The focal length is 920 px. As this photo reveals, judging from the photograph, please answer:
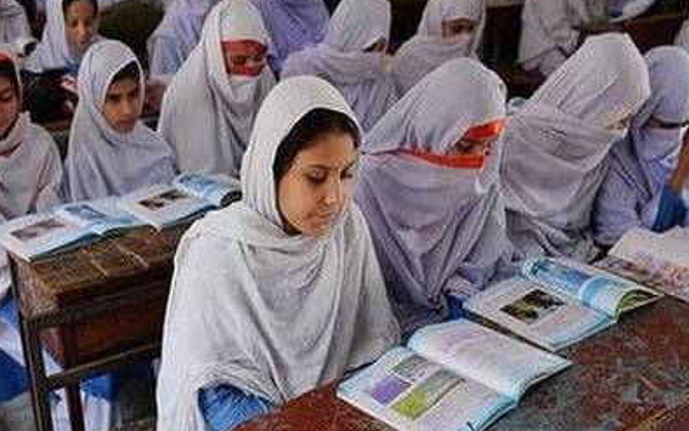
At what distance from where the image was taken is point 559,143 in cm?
246

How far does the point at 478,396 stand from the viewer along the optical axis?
55.0 inches

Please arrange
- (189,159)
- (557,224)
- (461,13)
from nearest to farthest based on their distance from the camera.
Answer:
(557,224) → (189,159) → (461,13)

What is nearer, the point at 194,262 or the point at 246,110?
the point at 194,262

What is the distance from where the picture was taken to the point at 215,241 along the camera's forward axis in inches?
64.5

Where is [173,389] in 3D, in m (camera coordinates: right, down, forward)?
(-0.30, 0.31, 1.63)

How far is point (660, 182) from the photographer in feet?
8.45

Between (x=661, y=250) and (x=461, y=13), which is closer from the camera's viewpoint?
(x=661, y=250)

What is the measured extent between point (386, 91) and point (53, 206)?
1.81m

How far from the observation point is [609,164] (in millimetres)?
2572

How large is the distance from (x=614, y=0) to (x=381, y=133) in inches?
188

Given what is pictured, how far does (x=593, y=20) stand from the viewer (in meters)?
6.00

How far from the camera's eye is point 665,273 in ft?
6.20

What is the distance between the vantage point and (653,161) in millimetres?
2578

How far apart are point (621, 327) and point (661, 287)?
0.24 meters

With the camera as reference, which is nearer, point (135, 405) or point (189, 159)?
point (135, 405)

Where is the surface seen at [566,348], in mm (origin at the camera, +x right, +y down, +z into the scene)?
(378, 226, 1575)

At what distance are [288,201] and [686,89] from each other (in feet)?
4.56

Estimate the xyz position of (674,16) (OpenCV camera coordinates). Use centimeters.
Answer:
(193, -116, 538)

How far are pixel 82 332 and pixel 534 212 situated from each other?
1179 millimetres

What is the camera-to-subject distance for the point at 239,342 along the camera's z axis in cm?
162

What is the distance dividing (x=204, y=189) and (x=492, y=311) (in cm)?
99

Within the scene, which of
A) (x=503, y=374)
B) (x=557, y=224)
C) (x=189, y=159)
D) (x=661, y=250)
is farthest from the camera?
(x=189, y=159)
